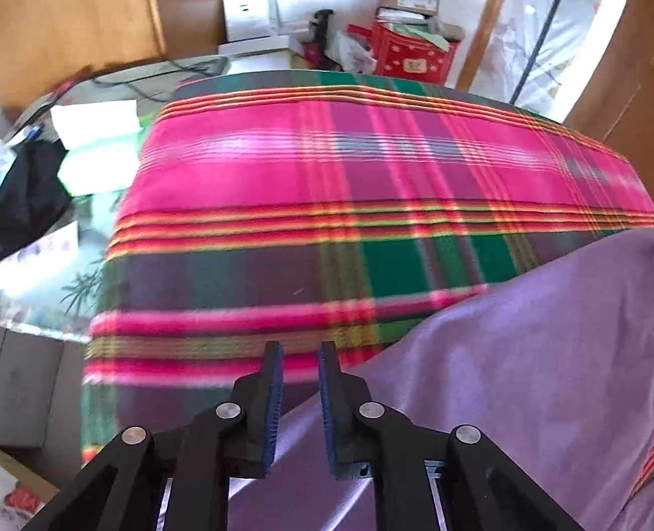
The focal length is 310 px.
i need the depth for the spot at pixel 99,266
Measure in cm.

28.7 centimetres

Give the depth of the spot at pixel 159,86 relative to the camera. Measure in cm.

45.0 centimetres

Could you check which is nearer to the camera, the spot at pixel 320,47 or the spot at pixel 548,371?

the spot at pixel 548,371

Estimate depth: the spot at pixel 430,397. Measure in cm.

13.9 centimetres

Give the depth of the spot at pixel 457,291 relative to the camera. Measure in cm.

17.8 centimetres

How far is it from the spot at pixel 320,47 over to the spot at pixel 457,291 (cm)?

116.1 centimetres

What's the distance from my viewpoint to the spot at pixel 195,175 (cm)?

19.5 centimetres

